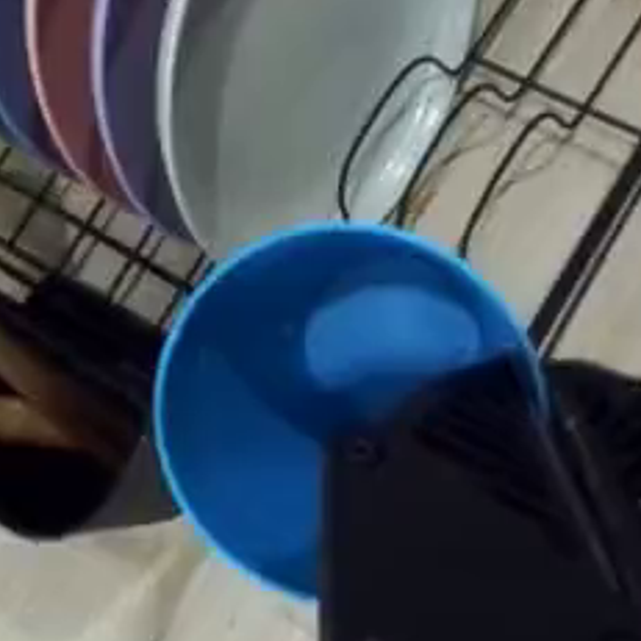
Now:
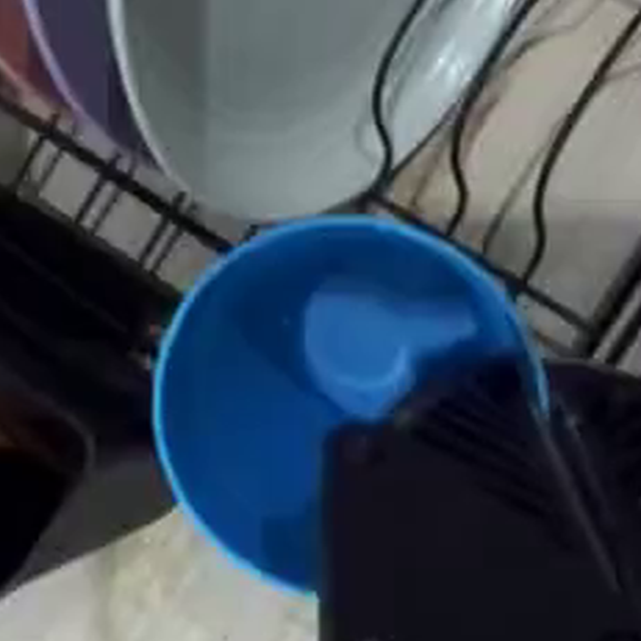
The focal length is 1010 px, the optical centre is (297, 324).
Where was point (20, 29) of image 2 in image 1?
[87, 133]
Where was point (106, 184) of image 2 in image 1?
[133, 265]
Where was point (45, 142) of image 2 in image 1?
[84, 236]
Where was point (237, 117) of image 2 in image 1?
[239, 204]
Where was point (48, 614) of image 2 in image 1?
[86, 609]
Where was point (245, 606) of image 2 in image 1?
[247, 592]
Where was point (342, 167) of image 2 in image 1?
hidden
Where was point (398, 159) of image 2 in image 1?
hidden
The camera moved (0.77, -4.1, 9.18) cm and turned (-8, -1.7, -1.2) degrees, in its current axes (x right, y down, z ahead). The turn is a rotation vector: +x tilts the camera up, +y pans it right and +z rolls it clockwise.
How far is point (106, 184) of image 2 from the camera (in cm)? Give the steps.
Same point in image 1: (133, 265)
Lens distortion: small
Corrected for the turn = (133, 265) rotated by (8, 1.7, 1.2) degrees = (164, 119)
Disparity in y = 119 - 184 = -65 px
Pixels from centre = 119 - 324 = -205 px
Depth = (focal length × move down - pixels from centre × move ahead) / disparity = (1010 × (-4.1) - (-205) × 9.18) / (-65) = (-4141 - (-1881.9)) / (-65) = -2259.1 / (-65) = 34.8 cm
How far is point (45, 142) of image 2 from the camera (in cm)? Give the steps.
Same point in image 1: (84, 236)
Lens distortion: small
Corrected for the turn = (84, 236) rotated by (8, 1.7, 1.2) degrees = (114, 88)
Disparity in x = 114 - 45 = 69 px
Pixels from centre = 114 - 297 = -183 px
Depth = (focal length × move right - pixels from centre × move ahead) / disparity = (1010 × 0.77 - (-183) × 9.18) / 69 = (777.7 - (-1679.94)) / 69 = 2457.64 / 69 = 35.6 cm
